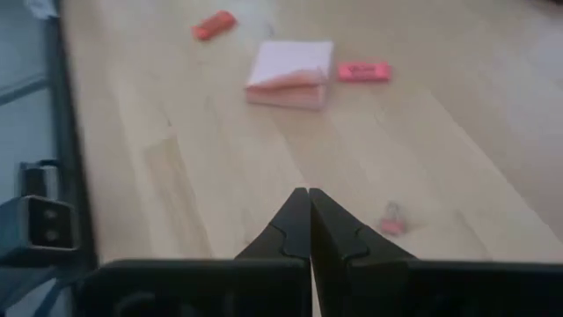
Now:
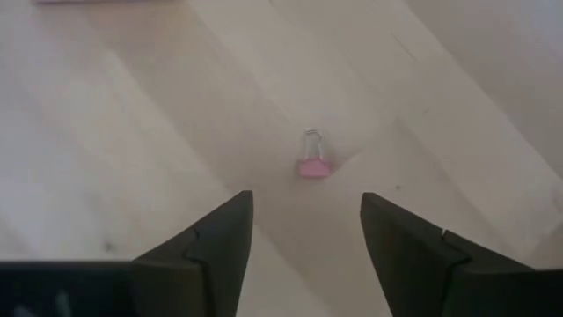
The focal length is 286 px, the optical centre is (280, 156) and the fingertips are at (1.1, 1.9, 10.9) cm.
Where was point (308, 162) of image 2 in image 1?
[387, 221]
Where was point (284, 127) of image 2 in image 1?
[375, 196]
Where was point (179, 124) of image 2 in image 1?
[309, 180]
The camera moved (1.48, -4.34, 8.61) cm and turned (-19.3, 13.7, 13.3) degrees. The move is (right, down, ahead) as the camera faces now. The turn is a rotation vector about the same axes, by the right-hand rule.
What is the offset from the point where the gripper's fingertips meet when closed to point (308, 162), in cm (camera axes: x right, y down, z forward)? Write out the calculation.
Match in image 1: (387, 221)
Lens distortion: small
With the camera's turn undone = (387, 221) rotated by (19.3, -13.7, -13.3) degrees = (314, 106)
Disparity in y = 106 − 162 = -56 px
Pixels from centre = 106 − 156 = -50 px
Depth = (focal length × move down − pixels from centre × move ahead) ÷ disparity = (286 × (-4.34) − (-50) × 8.61) ÷ (-56) = (-1241.24 − (-430.5)) ÷ (-56) = -810.74 ÷ (-56) = 14.5 cm
Right of the camera = (x − centre x) × depth ÷ focal length = (308 − 280) × 14.5 ÷ 286 = 1.4 cm
Down from the camera = (y − centre y) × depth ÷ focal length = (162 − 156) × 14.5 ÷ 286 = 0.3 cm
From the fingertips = (right, down, depth) − fingertips = (1.4, 0.3, 14.5) − (1.1, 1.9, 10.9) = (0.3, -1.6, 3.6) cm
Would closing now pinch that exact spot? no
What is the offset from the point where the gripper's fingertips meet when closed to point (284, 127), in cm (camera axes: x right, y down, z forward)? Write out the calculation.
Match in image 1: (375, 196)
Lens distortion: small
With the camera's turn undone = (375, 196) rotated by (19.3, -13.7, -13.3) degrees = (300, 85)
Disparity in y = 85 − 127 = -42 px
Pixels from centre = 85 − 156 = -71 px
Depth = (focal length × move down − pixels from centre × move ahead) ÷ disparity = (286 × (-4.34) − (-71) × 8.61) ÷ (-42) = (-1241.24 − (-611.31)) ÷ (-42) = -629.93 ÷ (-42) = 15.0 cm
Right of the camera = (x − centre x) × depth ÷ focal length = (284 − 280) × 15.0 ÷ 286 = 0.2 cm
Down from the camera = (y − centre y) × depth ÷ focal length = (127 − 156) × 15.0 ÷ 286 = -1.5 cm
From the fingertips = (right, down, depth) − fingertips = (0.2, -1.5, 15.0) − (1.1, 1.9, 10.9) = (-0.9, -3.4, 4.1) cm
Would closing now pinch that exact spot? no
